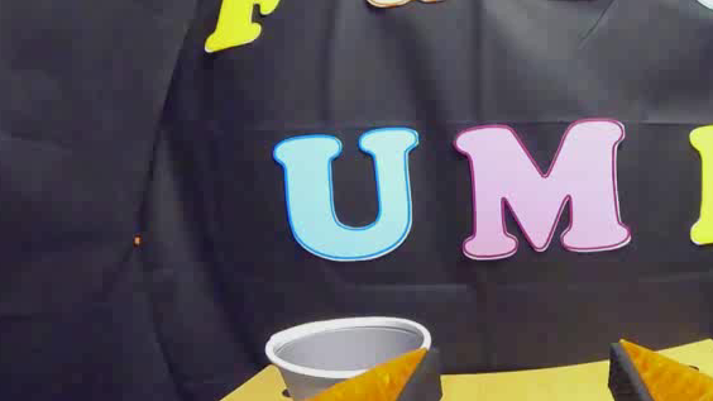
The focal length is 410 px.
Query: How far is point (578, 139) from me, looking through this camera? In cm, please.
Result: Its depth is about 53.3 centimeters.
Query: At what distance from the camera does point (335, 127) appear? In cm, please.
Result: Around 66.1 centimeters.
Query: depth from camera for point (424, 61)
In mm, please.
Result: 606 millimeters, roughly.
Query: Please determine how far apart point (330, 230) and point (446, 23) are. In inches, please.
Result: I get 16.7 inches.
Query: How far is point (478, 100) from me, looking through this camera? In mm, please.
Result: About 579 millimeters.
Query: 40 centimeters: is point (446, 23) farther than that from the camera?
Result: Yes.
